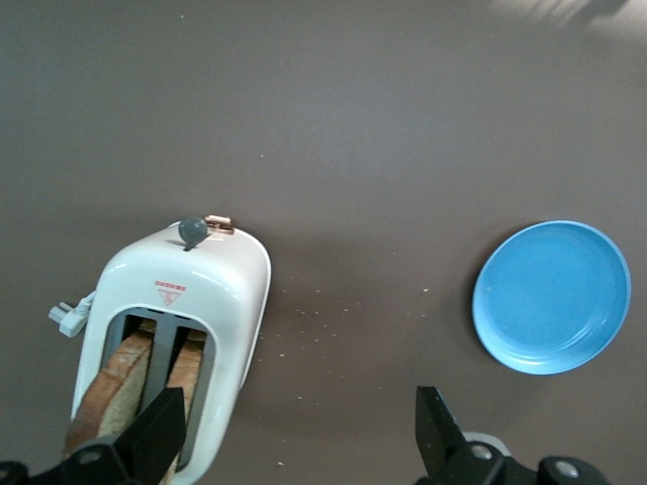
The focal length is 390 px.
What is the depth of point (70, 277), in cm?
46.2
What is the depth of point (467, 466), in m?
0.098
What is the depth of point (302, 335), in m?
0.494
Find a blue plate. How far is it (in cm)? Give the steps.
Pixel: (553, 288)
Opposite edges: (493, 355), (609, 240)
Size in pixels = √((609 - 493)² + (355 - 240)²) = 163 px
Actual size ≈ 19.8 cm
Distance = focal length × actual size / size in pixels = 390 × 19.8 / 163 = 47.4 cm
